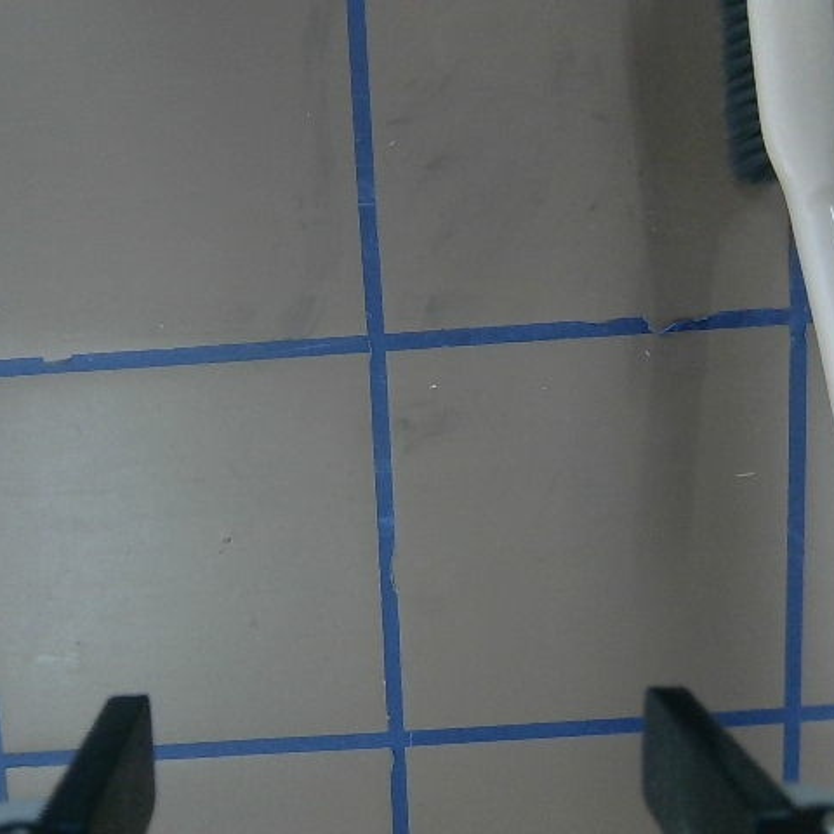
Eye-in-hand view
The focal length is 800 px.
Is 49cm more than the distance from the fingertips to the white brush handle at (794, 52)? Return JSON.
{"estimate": true}

